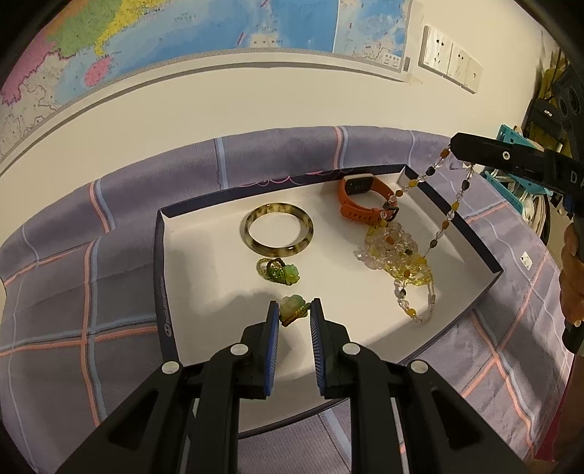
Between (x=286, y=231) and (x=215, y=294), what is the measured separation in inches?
3.36

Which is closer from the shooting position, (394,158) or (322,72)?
(322,72)

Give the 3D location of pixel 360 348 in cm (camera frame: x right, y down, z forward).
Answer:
(2.6, 3.7, 7.7)

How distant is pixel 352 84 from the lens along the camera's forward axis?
0.806 ft

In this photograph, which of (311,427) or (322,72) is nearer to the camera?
(311,427)

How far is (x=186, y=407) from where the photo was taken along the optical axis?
0.185ft

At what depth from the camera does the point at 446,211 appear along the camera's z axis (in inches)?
8.62

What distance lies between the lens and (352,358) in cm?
7.2

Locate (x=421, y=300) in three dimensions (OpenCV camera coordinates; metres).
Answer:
(0.113, 0.043, 0.169)

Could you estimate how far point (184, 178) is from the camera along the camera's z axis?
0.236 metres

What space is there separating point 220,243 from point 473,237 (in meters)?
0.268

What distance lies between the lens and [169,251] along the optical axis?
0.178 m

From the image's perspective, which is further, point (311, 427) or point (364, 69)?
point (364, 69)

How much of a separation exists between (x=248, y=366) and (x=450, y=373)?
0.166 metres

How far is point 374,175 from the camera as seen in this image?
0.251 meters

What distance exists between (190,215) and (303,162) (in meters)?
0.172

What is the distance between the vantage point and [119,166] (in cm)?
20.2
